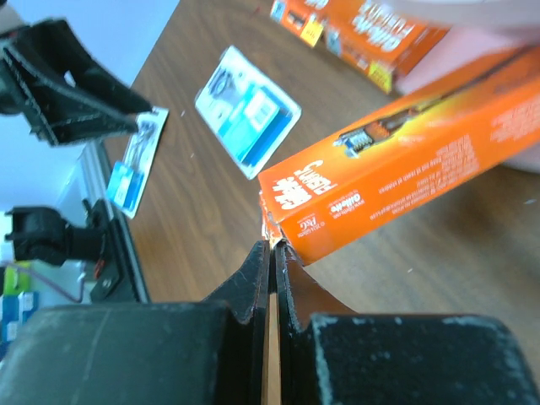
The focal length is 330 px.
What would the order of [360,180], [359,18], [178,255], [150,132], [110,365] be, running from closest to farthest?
[110,365]
[360,180]
[359,18]
[178,255]
[150,132]

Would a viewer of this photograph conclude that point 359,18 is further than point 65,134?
No

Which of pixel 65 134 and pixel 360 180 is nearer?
pixel 360 180

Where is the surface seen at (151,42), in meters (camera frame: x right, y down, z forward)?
(-0.255, -0.336, 0.669)

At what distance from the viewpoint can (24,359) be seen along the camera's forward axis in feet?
0.10

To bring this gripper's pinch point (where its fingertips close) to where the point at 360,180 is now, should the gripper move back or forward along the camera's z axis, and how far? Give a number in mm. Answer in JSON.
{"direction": "back", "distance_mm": 28}

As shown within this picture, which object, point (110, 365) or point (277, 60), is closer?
point (110, 365)

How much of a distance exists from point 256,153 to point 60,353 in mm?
377

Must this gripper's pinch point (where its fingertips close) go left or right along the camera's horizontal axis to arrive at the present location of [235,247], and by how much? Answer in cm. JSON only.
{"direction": "left", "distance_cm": 4.9}

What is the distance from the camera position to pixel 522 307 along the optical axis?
224 millimetres

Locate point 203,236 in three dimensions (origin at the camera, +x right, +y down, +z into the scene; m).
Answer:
(-0.100, 0.039, 0.454)

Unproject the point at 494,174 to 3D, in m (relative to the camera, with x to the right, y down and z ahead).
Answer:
(0.164, -0.025, 0.248)

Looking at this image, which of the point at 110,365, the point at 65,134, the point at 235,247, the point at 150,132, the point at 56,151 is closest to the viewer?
the point at 110,365

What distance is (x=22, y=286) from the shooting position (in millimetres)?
830

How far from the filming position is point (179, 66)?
0.58 m

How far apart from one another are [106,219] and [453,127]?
2.111 feet

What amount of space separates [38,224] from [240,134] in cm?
36.7

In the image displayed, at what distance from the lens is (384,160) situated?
0.12 metres

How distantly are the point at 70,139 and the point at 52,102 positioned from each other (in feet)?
0.12

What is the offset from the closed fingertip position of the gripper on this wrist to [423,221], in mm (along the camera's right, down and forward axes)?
(124, -7, 126)

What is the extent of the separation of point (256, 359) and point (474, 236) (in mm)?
247

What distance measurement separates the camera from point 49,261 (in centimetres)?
53.3

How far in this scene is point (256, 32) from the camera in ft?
1.51

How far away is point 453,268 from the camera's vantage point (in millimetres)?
255

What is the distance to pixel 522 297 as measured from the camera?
224 mm

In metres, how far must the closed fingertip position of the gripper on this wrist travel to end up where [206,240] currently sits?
0.32

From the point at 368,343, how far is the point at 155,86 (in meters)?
0.68
